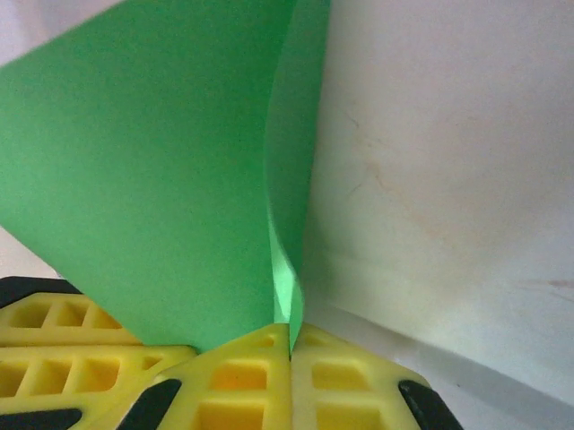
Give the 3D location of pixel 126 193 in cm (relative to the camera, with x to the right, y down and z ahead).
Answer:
(-3.7, -0.5, 8.3)

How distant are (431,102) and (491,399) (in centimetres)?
6.6

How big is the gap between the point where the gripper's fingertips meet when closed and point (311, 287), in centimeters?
1.9

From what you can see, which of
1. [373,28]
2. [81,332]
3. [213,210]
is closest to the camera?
[373,28]

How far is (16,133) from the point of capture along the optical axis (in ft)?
0.246

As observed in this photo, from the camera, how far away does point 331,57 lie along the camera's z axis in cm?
7.1

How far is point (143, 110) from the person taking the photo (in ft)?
0.247

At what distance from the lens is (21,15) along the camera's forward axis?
0.643 ft

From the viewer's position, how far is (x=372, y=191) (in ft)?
0.254

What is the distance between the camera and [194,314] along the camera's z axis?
101 mm

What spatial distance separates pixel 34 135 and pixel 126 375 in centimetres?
6.9

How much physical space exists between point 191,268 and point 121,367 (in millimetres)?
40

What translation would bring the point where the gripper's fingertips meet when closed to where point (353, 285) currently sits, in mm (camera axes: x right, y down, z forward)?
(17, -15, 0)

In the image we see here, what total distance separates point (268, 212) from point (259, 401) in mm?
41

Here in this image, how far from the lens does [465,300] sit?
2.84 inches

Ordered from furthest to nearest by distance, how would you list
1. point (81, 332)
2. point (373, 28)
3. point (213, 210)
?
point (81, 332) → point (213, 210) → point (373, 28)

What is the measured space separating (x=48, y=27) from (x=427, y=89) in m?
0.196

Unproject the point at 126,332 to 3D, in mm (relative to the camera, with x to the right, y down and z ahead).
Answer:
(-51, 38, 112)

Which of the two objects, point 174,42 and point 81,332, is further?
point 81,332

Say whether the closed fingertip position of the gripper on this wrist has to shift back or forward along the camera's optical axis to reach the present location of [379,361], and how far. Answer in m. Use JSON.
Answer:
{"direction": "back", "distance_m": 0.024}

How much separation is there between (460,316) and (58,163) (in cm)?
9.4

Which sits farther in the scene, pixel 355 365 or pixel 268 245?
pixel 268 245

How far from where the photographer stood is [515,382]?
0.235 feet

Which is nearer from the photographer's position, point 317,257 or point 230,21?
point 230,21

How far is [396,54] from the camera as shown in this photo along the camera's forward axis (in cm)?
6.2

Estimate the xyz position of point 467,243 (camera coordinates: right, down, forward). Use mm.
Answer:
(35, 5, 67)

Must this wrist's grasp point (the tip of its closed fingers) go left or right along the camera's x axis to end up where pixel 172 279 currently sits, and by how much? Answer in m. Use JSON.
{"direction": "left", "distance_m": 0.032}
